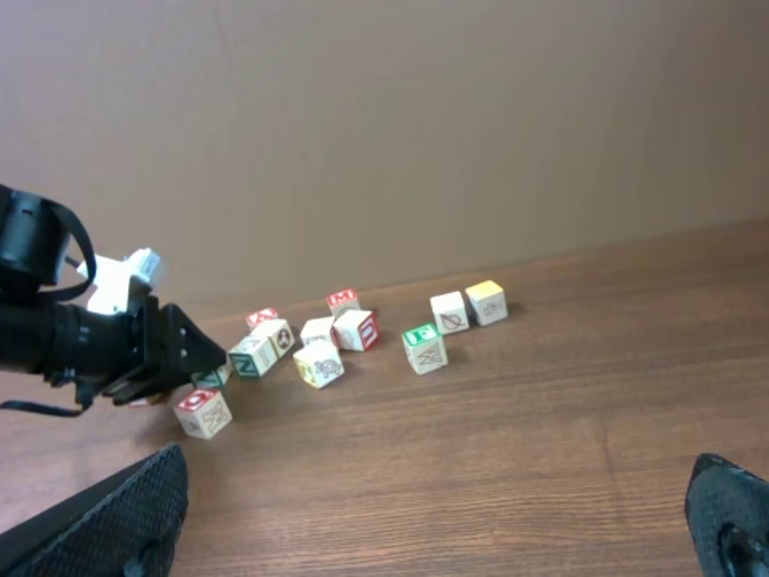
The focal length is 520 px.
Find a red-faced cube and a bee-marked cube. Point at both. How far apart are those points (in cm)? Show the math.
Red-faced cube: pixel (343, 302), depth ≈ 56.1 cm
Bee-marked cube: pixel (202, 409), depth ≈ 43.2 cm
Gap across the image ≈ 12.8 cm
Depth gap = 56.1 − 43.2 = 12.9 cm
Total distance = √(gap across the image² + depth gap²) = √(12.8² + 12.9²) = 18.2 cm
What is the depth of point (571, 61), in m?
0.531
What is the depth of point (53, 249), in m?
0.376
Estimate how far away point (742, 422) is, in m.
0.331
